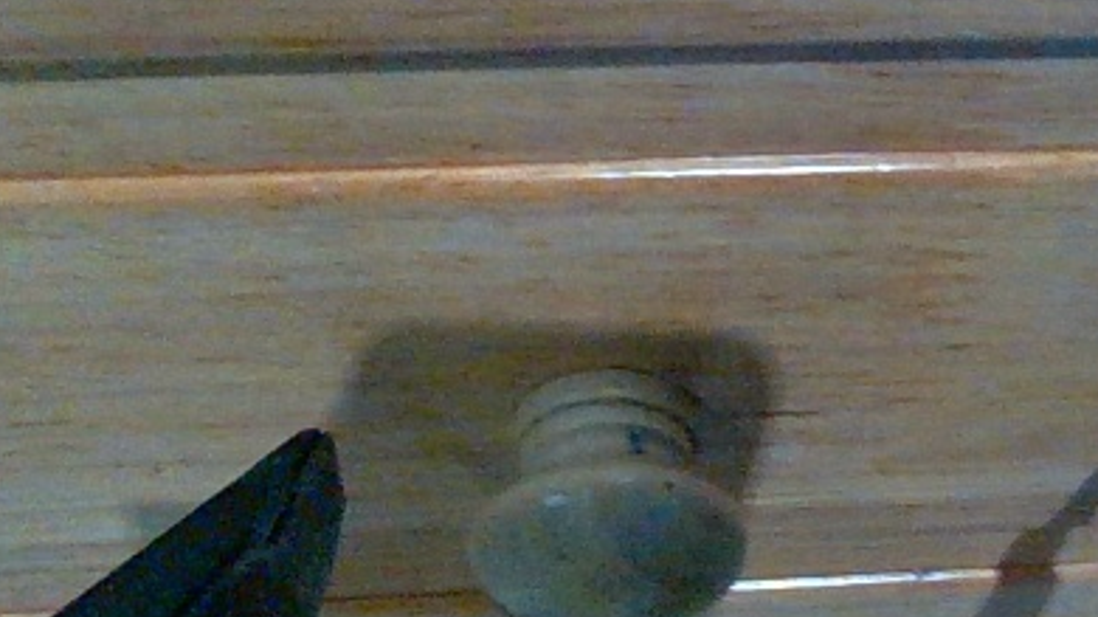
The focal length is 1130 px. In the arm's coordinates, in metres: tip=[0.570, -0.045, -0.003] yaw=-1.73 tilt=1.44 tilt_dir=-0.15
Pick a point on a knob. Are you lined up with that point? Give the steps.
Knob: pixel (606, 528)
Going straight down, the gripper lands at: (781, 481)
Offset right in the image ≈ -0.015 m
Offset up in the image ≈ -0.006 m
Image right, in the arm's axes = (cos(yaw), sin(yaw)) = (cos(-1.73), sin(-1.73)) = (-0.159, -0.987)
Image up, in the arm's axes = (-sin(yaw), cos(yaw)) = (0.987, -0.159)
Move = offset right · image right + offset up · image up = -0.015 · (-0.159, -0.987) + (-0.006) · (0.987, -0.159) = (-0.004, 0.016) m
Goal = tip + move = (0.570, -0.045) + (-0.004, 0.016) = (0.566, -0.029) m
Distance to move = √((-0.004)² + 0.016²) = 0.016 m
Lined up (within 0.02 m)? 0.016 < 0.02, so yes
